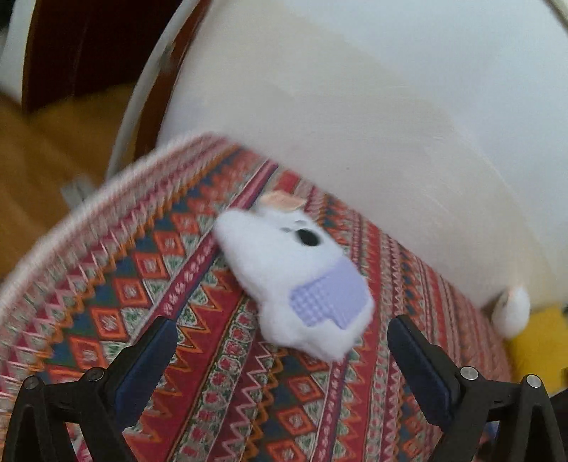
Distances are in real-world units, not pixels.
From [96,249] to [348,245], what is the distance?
0.464 m

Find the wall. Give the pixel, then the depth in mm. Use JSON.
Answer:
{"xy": [355, 107], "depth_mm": 409}

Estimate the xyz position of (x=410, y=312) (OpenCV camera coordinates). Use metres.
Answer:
(0.301, 0.180, 0.434)

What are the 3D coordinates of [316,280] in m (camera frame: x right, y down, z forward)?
(0.036, 0.048, 0.234)

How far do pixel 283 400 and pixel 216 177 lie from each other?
1.283 feet

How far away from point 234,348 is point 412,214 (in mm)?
529

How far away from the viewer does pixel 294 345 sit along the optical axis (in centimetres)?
21.3

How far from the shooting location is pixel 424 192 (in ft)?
1.549

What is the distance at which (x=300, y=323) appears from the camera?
211mm

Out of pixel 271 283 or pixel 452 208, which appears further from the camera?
pixel 452 208

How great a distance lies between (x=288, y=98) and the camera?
17.09 inches

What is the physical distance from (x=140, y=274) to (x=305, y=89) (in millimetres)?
476

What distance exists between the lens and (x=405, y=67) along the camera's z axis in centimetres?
31.5

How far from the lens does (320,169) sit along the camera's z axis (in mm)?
523

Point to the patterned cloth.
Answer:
(149, 284)

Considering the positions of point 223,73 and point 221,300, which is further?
point 223,73

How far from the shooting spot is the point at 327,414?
0.216m

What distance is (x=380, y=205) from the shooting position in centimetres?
53.0

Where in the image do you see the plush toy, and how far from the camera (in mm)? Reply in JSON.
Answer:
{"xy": [295, 281], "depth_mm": 228}

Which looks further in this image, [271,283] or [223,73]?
[223,73]
